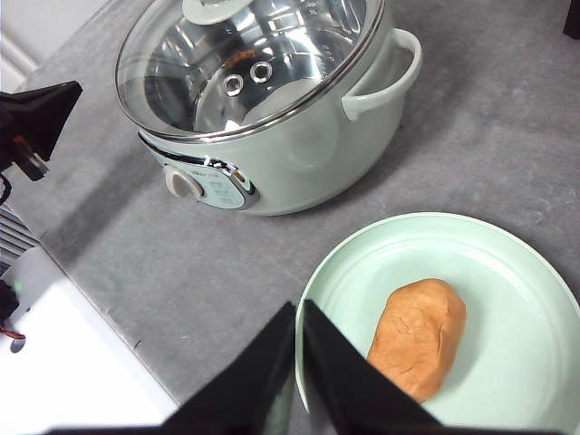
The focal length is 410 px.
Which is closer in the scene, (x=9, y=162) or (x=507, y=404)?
(x=507, y=404)

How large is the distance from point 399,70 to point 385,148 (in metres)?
0.074

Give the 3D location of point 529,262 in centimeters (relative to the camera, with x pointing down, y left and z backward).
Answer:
(3.3, -16.8, -29.8)

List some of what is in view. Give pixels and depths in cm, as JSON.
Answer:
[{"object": "potato", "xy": [418, 337], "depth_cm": 26.5}, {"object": "plate", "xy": [535, 272], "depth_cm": 29.6}]

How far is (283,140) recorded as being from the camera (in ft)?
0.983

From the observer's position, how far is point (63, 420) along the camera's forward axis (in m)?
0.381

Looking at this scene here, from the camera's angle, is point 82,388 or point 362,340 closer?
point 362,340

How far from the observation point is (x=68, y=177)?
54.7 cm

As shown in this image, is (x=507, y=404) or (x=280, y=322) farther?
(x=507, y=404)

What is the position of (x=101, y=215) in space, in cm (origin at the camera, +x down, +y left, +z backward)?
(-0.1, 23.6, -49.4)

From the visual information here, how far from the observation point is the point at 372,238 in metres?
0.347

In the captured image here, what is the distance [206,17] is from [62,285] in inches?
13.15

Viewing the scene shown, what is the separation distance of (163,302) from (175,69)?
0.235 meters

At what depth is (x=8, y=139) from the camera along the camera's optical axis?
0.365m

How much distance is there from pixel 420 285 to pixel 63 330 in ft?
1.202

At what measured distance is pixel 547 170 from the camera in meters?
0.346

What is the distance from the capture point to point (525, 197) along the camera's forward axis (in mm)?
342

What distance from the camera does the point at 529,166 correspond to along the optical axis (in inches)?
13.91
